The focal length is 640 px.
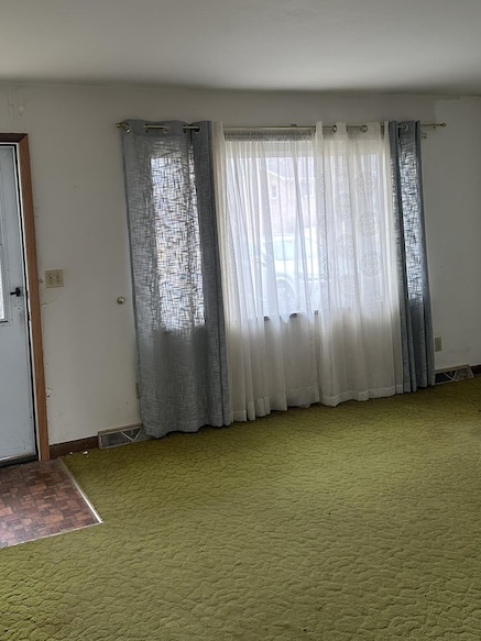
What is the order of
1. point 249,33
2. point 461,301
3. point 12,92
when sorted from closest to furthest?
point 249,33 → point 12,92 → point 461,301

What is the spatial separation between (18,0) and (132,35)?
71 cm

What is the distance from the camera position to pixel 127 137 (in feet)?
13.7

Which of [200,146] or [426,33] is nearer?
[426,33]

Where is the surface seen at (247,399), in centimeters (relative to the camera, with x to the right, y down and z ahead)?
(4, 57, 473)

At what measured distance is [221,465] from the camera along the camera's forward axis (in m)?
3.96

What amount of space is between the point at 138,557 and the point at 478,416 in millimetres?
2765

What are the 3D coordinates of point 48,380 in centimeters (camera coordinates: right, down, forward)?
(-124, 39, 416)

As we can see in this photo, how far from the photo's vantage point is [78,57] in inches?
132

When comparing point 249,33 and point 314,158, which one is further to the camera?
point 314,158

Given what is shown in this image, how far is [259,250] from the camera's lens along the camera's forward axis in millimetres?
4666

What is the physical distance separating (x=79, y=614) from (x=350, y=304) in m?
3.11

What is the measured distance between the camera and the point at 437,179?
214 inches

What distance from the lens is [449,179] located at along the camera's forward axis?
5493 mm

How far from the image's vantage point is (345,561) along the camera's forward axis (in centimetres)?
286

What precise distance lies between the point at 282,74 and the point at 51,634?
3.32 meters

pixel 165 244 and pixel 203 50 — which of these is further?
pixel 165 244

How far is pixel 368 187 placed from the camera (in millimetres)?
4971

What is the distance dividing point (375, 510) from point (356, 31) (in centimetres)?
241

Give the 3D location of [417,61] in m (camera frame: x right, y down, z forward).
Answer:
(1.11, -1.62, 3.95)

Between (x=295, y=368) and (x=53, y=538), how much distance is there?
92.3 inches

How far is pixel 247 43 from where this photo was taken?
325 cm

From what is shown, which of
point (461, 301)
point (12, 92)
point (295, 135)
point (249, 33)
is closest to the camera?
point (249, 33)
